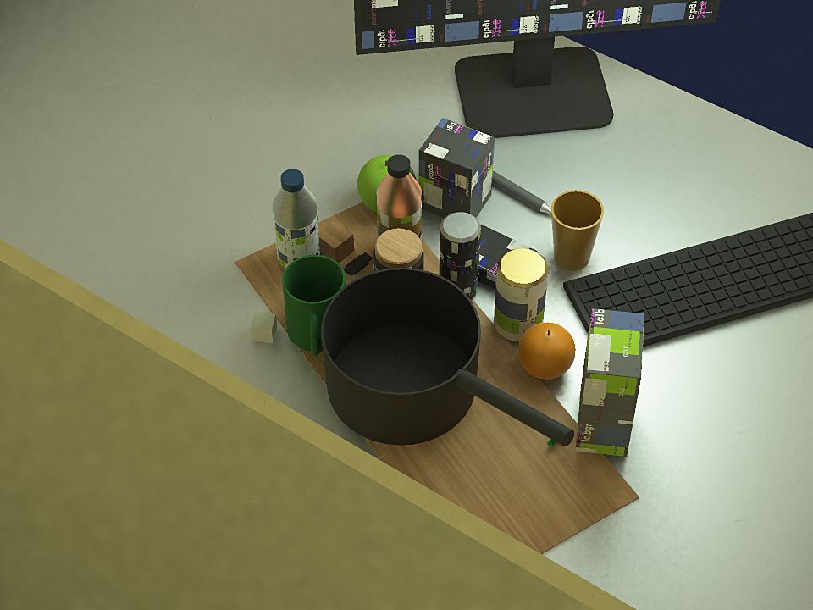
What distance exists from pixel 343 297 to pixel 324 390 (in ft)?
0.423

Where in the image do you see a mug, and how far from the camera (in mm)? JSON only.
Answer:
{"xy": [310, 286], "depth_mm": 2221}

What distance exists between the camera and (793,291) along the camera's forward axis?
7.377 feet

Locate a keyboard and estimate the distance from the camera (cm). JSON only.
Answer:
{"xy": [705, 281], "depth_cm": 225.8}

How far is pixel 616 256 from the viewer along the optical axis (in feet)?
7.574

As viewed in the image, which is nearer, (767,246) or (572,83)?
(767,246)

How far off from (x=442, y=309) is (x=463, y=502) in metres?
0.267

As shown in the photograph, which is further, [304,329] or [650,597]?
[304,329]

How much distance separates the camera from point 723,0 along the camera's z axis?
3812 mm

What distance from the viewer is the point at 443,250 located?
2180 mm

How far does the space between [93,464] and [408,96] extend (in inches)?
35.50

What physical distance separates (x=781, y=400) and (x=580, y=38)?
68.37 inches

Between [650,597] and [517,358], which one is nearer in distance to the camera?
[650,597]

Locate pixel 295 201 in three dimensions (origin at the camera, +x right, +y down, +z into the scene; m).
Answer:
(-0.144, -0.136, 2.177)

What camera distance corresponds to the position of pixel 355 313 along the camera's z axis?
217.7 centimetres

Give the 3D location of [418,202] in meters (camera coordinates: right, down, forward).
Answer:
(0.016, -0.136, 2.201)

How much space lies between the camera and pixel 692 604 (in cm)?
197.5

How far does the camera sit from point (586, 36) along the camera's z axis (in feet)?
12.263

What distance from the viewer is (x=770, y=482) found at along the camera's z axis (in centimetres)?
208.0
